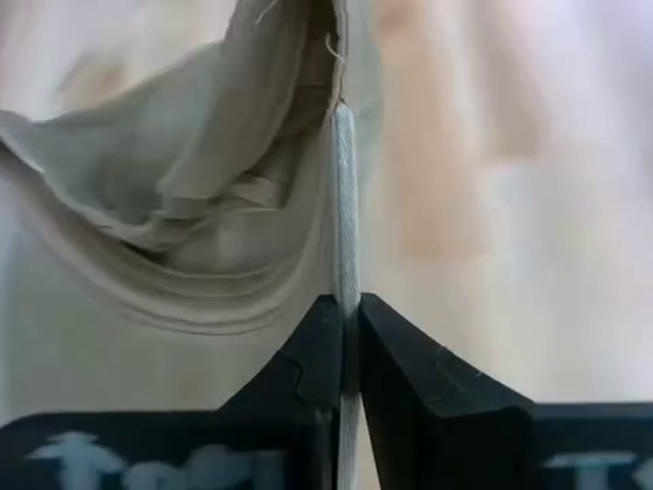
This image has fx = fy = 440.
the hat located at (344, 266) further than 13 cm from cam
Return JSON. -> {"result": false}
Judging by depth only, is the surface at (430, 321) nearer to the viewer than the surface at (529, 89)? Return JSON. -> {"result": true}
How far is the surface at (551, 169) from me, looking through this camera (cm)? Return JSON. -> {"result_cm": 21.6}
